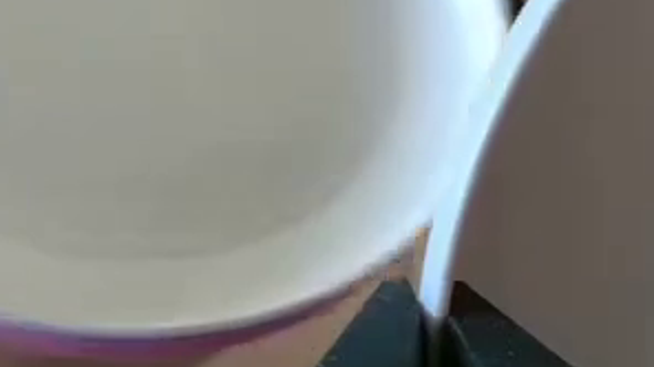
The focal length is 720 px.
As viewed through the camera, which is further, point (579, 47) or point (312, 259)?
point (312, 259)

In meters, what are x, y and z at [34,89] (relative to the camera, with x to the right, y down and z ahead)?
(-0.072, -0.023, 0.180)

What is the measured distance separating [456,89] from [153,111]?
0.082 m

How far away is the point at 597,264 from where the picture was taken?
118mm

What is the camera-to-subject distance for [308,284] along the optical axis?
16.0 centimetres

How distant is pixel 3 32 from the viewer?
0.183 metres

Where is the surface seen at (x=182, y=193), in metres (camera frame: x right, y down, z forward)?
(-0.035, 0.002, 0.178)

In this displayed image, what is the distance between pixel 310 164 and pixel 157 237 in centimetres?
4.3

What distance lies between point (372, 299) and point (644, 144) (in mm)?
54

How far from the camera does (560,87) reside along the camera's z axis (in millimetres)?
108

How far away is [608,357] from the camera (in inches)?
4.79

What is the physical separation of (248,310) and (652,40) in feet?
0.315

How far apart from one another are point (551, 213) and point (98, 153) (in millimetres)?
113

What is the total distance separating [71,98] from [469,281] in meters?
0.118

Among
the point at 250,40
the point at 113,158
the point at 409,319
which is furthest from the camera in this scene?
the point at 250,40

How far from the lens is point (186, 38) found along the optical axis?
199 mm

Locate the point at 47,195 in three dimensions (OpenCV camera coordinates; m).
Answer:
(-0.065, 0.003, 0.171)

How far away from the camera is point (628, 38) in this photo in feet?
0.355

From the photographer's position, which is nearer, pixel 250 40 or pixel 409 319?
pixel 409 319

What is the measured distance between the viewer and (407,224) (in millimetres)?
169

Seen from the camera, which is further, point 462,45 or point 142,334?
point 462,45

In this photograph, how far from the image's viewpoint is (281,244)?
0.173m

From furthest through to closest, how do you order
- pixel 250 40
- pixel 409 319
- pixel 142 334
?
pixel 250 40 > pixel 142 334 > pixel 409 319
